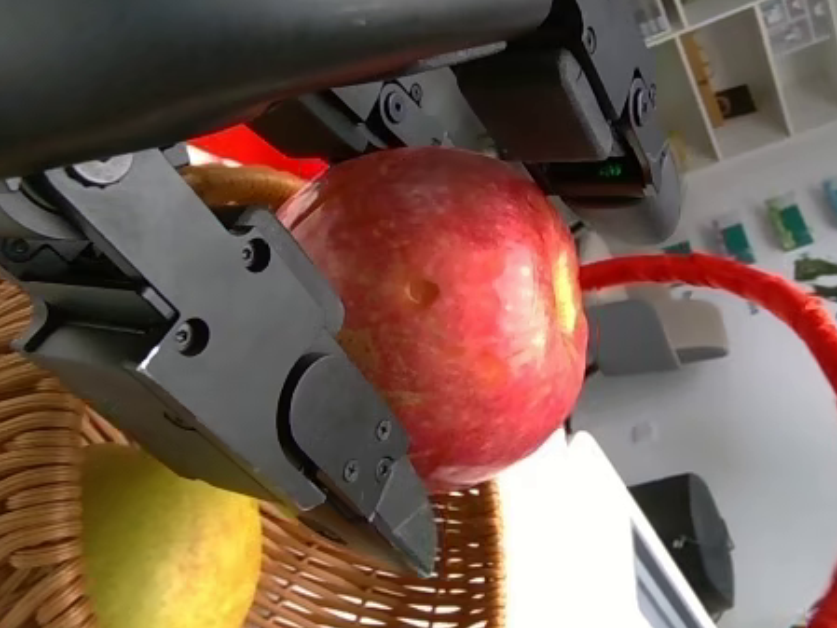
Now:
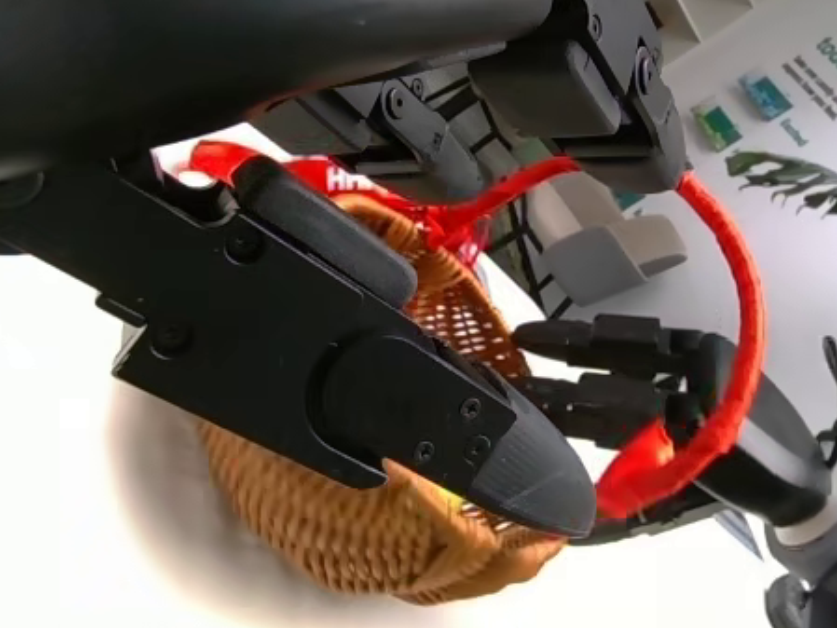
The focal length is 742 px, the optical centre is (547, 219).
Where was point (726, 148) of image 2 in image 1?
[794, 249]
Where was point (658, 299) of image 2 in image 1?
[688, 390]
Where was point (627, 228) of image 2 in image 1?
[673, 309]
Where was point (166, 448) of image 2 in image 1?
out of view
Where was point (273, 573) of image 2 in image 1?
out of view
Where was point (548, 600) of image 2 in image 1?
out of view
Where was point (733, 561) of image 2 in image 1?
out of view
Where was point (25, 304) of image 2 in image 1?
out of view
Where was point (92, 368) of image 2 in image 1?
out of view
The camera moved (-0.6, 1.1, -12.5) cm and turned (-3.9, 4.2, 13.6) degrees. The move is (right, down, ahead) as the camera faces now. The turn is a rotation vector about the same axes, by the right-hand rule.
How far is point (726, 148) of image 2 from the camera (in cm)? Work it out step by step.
In image 1: (794, 249)
Lens distortion: small
Corrected for the turn = (794, 249) rotated by (3.9, -4.2, -13.6) degrees = (730, 147)
Parallax in x = 730 - 726 = 4 px, too small to triangulate
Estimated depth ≈ 364.3 cm
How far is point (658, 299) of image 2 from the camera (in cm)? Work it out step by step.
In image 1: (688, 390)
Lens distortion: small
Corrected for the turn = (688, 390) rotated by (3.9, -4.2, -13.6) degrees = (661, 306)
Parallax in y = 306 - 299 = 7 px, too small to triangulate
Estimated depth ≈ 336.0 cm
